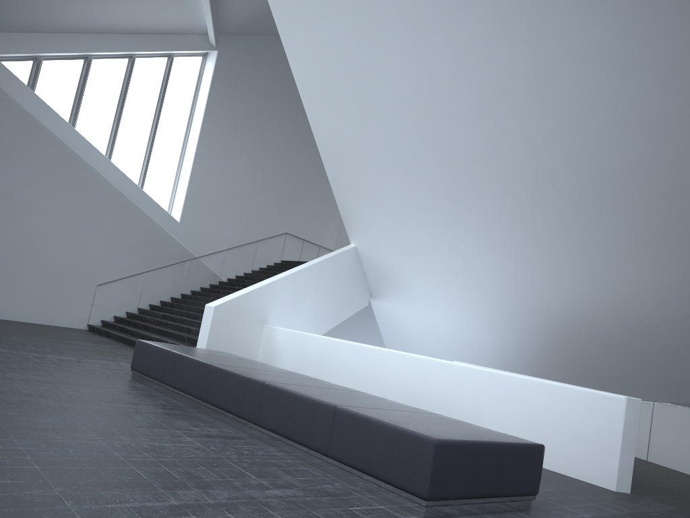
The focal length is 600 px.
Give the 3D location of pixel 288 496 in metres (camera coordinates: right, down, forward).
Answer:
(-0.40, 1.67, 4.22)

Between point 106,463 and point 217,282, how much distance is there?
656 inches

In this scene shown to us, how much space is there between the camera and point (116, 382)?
8.04 meters

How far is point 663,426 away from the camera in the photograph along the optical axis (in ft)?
34.4

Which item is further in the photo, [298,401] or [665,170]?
[665,170]

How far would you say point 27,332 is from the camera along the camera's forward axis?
12542 millimetres

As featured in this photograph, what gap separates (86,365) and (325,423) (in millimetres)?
5395

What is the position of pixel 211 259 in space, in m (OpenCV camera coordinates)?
(-4.52, 0.01, 20.28)

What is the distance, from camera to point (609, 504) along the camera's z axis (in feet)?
20.0

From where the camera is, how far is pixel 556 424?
7.59 metres

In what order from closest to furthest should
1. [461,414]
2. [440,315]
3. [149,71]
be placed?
[461,414] → [440,315] → [149,71]

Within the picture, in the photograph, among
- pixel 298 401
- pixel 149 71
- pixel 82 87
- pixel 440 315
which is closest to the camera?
pixel 298 401

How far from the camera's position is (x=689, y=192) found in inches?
296

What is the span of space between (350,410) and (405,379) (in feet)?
15.7

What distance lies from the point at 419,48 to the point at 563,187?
321 centimetres

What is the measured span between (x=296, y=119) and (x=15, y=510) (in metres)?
21.3

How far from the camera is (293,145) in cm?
2326

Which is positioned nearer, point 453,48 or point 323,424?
point 323,424

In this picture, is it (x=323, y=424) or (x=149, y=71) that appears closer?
(x=323, y=424)

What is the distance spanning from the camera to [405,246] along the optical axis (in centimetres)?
1451

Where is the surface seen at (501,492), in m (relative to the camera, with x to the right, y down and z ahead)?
(1.27, 1.89, 4.84)

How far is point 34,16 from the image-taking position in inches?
561

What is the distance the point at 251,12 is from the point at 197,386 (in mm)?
15583
